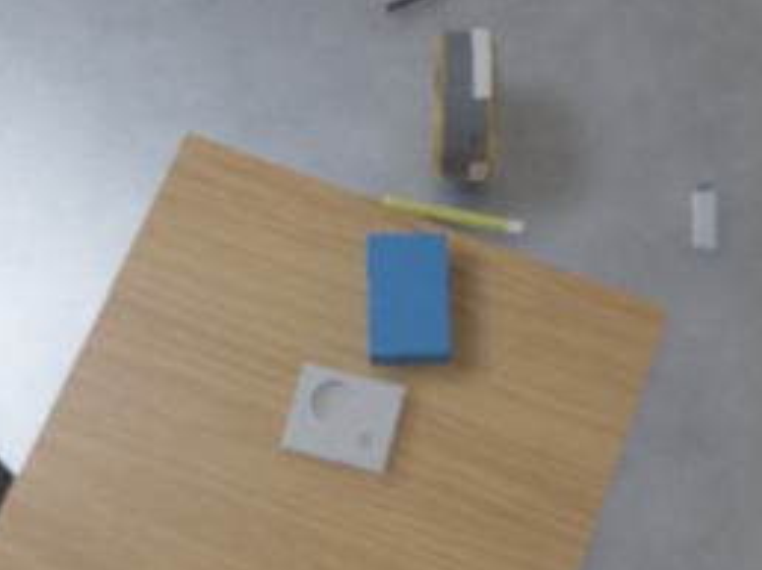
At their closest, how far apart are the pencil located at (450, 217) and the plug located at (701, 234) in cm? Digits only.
10.3

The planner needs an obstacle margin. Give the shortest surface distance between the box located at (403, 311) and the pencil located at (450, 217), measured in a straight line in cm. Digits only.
1.6

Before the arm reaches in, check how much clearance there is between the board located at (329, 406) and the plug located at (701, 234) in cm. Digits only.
19.5

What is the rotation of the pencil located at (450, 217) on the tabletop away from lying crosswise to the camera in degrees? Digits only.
12

